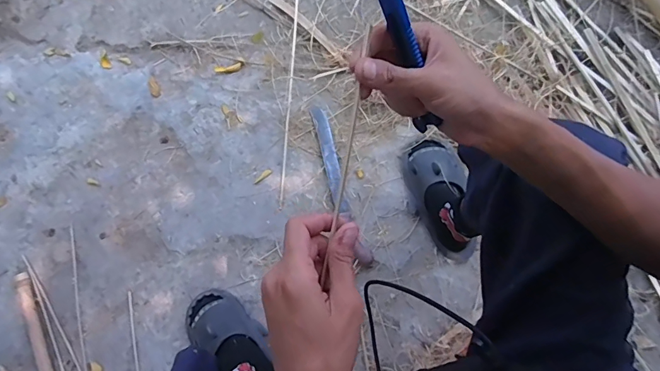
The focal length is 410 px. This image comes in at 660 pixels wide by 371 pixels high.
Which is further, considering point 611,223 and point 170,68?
point 170,68

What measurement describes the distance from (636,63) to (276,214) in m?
0.994

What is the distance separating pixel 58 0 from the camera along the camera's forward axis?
45.89 inches

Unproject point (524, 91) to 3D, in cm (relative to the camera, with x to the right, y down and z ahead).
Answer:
(48.4, -23.4, 102.3)

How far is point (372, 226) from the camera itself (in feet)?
3.201

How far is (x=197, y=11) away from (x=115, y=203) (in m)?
0.556

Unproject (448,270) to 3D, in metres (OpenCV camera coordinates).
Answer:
(0.275, 0.197, 0.953)

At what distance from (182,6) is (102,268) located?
0.713m

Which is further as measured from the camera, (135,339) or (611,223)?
(135,339)

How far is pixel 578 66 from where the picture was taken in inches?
40.90

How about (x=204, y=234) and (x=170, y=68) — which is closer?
(x=204, y=234)

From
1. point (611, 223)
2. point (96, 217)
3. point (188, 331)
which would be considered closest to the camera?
point (611, 223)

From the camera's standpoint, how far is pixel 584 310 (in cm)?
47.2

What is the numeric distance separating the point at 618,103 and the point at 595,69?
0.101 metres

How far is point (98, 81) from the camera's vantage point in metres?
1.112

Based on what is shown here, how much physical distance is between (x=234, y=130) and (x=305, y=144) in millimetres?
186

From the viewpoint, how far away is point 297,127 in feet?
3.438

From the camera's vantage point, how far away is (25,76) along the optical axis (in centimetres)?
112.0

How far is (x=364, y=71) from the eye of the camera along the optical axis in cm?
31.8

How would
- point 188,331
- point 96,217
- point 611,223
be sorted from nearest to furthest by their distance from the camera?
1. point 611,223
2. point 188,331
3. point 96,217

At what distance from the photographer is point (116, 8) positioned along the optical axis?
45.56 inches

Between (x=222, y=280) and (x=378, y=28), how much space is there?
787 mm

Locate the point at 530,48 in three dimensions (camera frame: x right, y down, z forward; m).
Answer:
(0.516, -0.352, 1.052)
